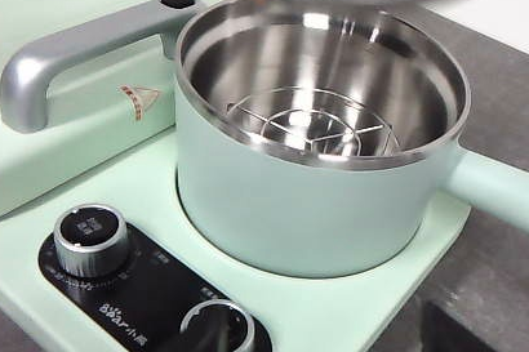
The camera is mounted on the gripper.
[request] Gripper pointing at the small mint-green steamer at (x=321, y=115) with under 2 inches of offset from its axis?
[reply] yes
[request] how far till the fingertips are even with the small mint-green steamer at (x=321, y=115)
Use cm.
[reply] 25.1 centimeters
